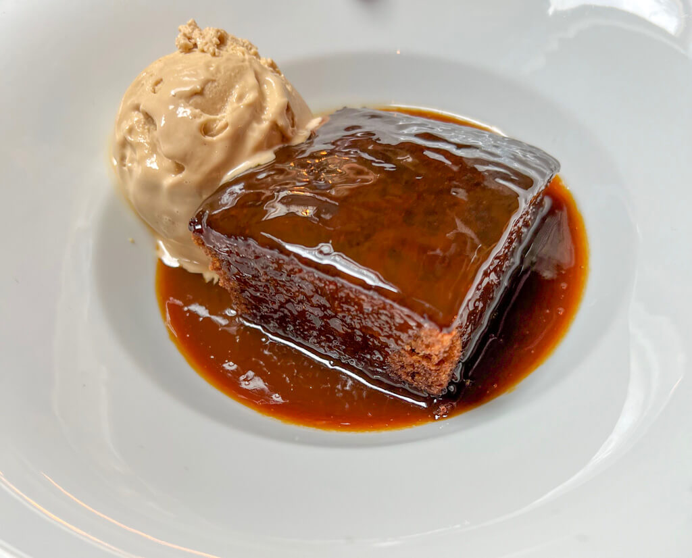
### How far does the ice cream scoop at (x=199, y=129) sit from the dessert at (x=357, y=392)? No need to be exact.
3in

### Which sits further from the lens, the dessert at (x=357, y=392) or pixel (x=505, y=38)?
The farther one is pixel (x=505, y=38).

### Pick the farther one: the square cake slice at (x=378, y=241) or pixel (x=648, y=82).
Farther: pixel (x=648, y=82)

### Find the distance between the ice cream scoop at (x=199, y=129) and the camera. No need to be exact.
The camera is 8in from the ice cream scoop at (x=199, y=129).

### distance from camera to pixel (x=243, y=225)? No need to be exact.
I'd say 7in.

